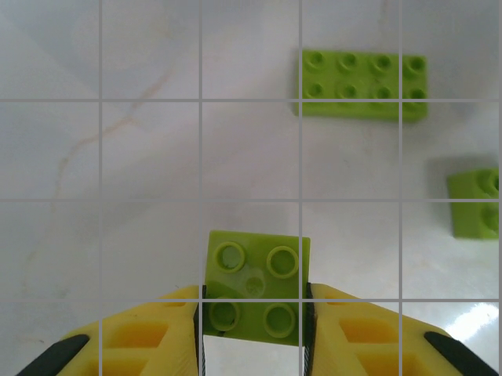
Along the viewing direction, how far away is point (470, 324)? The scene depth at point (470, 324) is 0.144m.
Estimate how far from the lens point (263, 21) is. Point (263, 21) sits 0.164m from the camera.
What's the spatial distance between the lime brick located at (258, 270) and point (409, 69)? The Euclidean distance from the lime brick located at (258, 270) to point (409, 69) measures 0.122m.
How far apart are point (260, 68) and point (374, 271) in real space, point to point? The Euclidean distance from point (260, 68) to point (374, 271) measures 0.118m.
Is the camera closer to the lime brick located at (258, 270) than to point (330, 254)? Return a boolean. true
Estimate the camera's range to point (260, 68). From where the picture was taken, point (260, 68) is about 0.161m away.
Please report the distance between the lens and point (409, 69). The scene depth at point (409, 69) is 0.146m.
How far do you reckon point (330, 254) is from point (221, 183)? distance from point (330, 254) to point (221, 183) is roughly 0.063m
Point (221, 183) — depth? The picture puts point (221, 183) at a depth of 0.154m.
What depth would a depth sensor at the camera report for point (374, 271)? Seen from the camera, point (374, 271) lies at a depth of 0.147m.
